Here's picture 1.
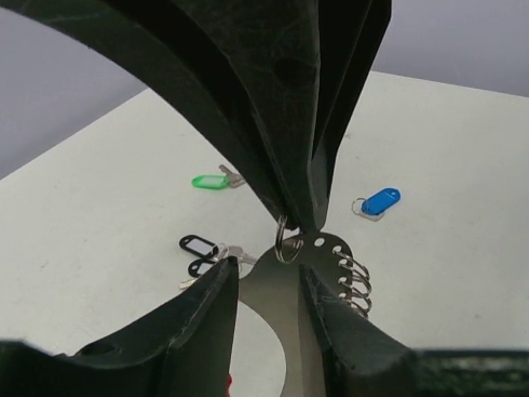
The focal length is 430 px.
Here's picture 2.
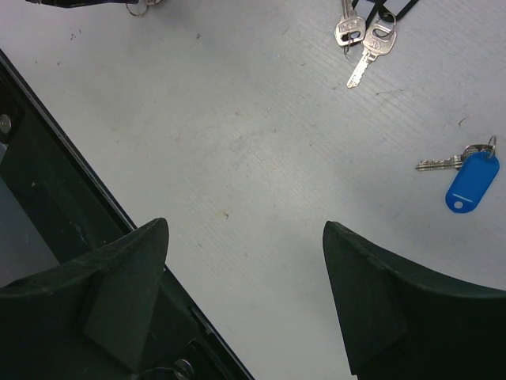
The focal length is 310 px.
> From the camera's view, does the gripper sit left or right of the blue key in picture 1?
left
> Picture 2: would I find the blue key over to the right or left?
right
